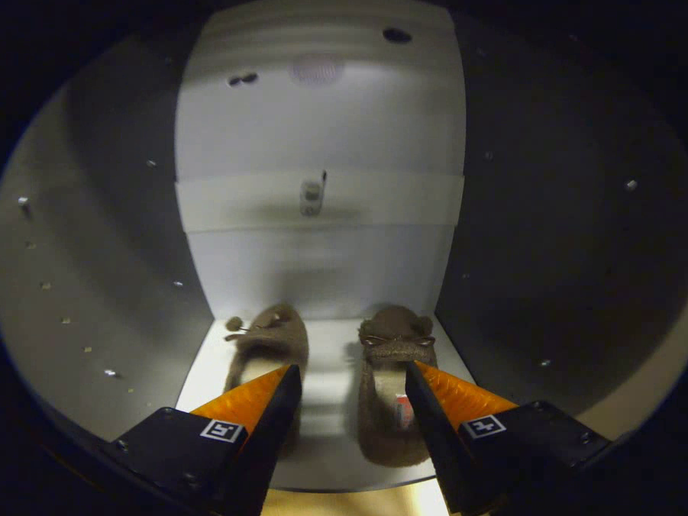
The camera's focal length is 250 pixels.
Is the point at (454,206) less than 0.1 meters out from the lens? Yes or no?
no
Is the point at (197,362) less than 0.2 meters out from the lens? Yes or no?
no
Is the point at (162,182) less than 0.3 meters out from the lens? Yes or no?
yes
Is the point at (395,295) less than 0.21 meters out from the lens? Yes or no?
no
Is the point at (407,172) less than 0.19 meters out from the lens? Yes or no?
no
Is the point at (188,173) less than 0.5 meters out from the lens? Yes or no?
yes
